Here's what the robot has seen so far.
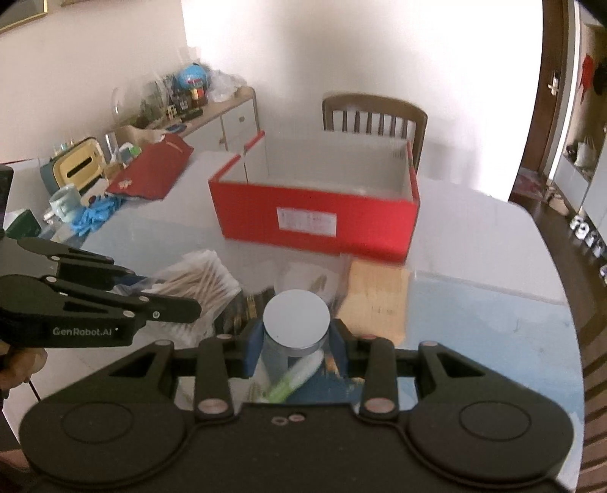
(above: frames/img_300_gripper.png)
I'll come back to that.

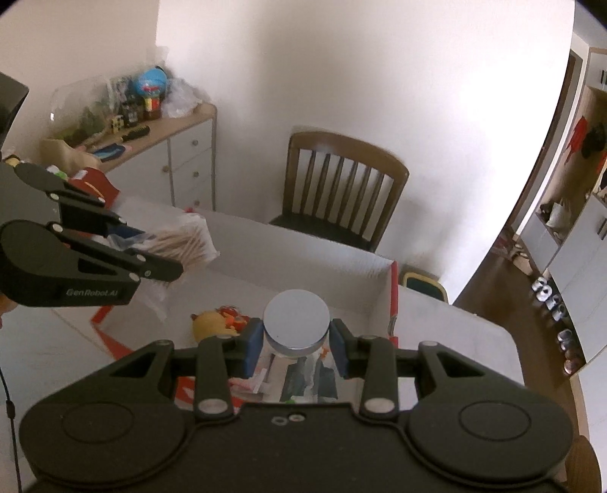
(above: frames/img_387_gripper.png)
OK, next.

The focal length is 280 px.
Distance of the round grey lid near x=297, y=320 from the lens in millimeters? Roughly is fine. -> 138 millimetres
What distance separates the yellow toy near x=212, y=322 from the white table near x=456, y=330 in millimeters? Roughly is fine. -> 363 millimetres
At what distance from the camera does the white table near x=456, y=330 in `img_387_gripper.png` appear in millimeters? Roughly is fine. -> 393 millimetres
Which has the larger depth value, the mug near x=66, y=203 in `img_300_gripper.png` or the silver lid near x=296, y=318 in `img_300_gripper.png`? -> the mug
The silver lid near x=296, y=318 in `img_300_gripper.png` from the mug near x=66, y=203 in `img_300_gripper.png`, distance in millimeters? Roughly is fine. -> 691 millimetres
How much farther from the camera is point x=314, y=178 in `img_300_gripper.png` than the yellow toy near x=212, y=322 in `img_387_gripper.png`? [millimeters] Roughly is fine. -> 247 millimetres
